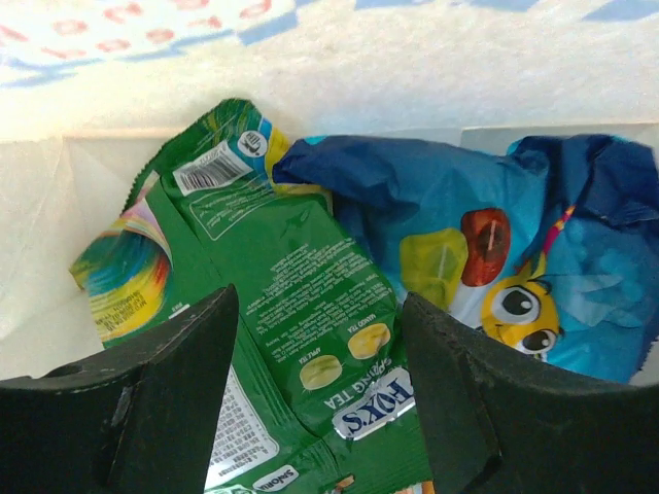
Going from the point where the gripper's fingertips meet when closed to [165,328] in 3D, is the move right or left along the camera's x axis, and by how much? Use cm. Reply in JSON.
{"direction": "left", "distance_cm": 3.8}

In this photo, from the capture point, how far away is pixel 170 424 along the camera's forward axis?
8.7 centimetres

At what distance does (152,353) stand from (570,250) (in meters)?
0.131

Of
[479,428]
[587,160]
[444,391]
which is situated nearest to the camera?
[479,428]

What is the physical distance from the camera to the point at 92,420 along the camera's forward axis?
58 millimetres

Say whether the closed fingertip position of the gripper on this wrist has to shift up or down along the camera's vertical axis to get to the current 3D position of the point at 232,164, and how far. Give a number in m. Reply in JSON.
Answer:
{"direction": "up", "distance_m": 0.055}

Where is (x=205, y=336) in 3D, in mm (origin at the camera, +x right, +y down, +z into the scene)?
(-33, 24, 112)

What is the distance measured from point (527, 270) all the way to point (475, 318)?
2.5cm

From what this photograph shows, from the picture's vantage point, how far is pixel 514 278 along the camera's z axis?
141 mm

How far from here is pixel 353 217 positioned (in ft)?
0.521

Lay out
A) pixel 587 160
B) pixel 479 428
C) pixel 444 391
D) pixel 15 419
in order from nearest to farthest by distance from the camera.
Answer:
1. pixel 15 419
2. pixel 479 428
3. pixel 444 391
4. pixel 587 160

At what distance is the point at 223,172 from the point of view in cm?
17.2

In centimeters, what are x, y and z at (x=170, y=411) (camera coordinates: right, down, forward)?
(-3.3, 3.5, 8.7)

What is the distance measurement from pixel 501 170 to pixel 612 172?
3.4cm

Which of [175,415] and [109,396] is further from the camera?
[175,415]

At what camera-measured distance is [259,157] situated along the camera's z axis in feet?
0.560

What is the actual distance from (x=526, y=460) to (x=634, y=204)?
11.2 cm

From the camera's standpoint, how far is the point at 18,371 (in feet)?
0.792

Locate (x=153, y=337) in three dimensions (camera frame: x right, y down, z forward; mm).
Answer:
(-41, 21, 97)

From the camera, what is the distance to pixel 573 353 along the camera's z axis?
5.35 inches

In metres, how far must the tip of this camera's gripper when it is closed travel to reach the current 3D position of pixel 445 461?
0.070

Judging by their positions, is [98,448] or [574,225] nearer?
[98,448]

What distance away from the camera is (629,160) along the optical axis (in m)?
0.131

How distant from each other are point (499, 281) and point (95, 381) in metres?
0.126

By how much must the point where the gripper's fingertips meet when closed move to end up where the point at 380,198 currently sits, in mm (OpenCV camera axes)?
(24, -38, 2)

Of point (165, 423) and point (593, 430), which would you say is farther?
point (165, 423)
